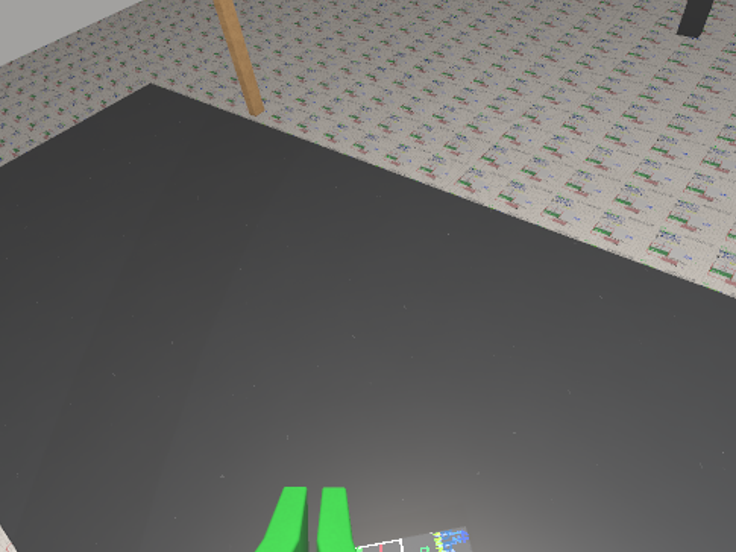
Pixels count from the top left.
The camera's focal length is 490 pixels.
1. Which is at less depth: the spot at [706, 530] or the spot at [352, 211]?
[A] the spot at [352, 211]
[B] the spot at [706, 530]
B
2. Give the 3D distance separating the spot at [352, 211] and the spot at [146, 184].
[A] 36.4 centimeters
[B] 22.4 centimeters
A
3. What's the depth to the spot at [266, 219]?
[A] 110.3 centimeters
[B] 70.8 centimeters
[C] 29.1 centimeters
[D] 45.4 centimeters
B
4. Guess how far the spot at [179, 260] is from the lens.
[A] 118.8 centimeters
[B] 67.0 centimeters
B
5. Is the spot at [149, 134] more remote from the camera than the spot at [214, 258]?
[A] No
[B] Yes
B
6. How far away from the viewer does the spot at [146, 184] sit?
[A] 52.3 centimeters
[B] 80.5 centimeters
B
